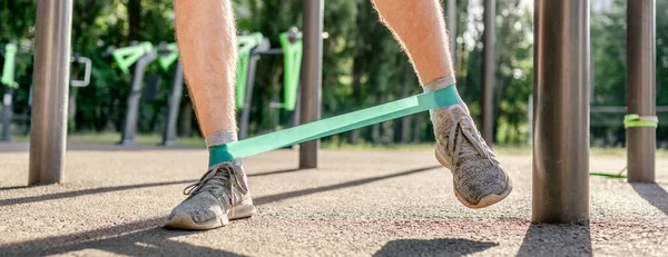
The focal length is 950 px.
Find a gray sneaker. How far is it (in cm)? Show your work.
Location: (469, 159)
Edges: (442, 110), (492, 204)
Apparent span = √((492 - 442)² + (204 - 110)²) = 106 px
Physical span ≈ 25.0 cm
Depth = focal length · physical span / apparent span = 950 · 25.0 / 106 = 224.1 cm
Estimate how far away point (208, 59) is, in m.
2.308
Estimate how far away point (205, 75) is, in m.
2.303
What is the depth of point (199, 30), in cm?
231.1
